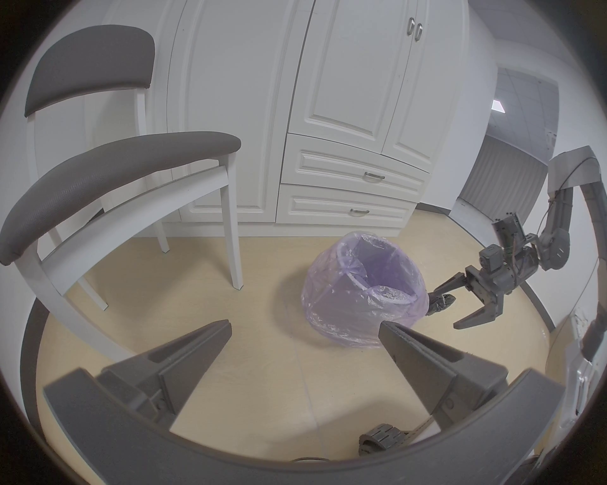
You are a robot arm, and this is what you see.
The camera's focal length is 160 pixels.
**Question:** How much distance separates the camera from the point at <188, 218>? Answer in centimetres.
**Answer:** about 58.2 centimetres

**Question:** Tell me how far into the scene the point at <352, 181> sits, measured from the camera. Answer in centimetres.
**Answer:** about 65.5 centimetres

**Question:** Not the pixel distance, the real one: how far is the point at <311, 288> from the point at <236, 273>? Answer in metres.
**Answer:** about 0.240 metres

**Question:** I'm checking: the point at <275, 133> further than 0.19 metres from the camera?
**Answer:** yes

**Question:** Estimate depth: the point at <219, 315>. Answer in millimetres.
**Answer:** about 426 millimetres

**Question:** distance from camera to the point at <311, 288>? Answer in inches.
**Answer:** about 13.9 inches

